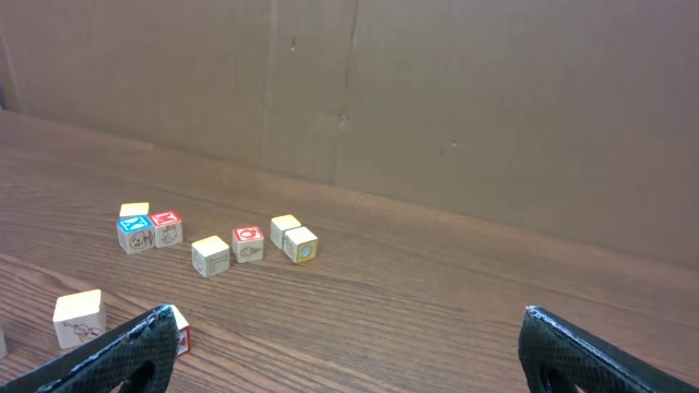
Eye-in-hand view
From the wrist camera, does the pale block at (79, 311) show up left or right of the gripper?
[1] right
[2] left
[2]
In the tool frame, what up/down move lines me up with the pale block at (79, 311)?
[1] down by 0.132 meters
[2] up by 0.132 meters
[1]
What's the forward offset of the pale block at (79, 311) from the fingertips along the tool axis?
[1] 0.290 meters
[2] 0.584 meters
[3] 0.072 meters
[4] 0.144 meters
[4]
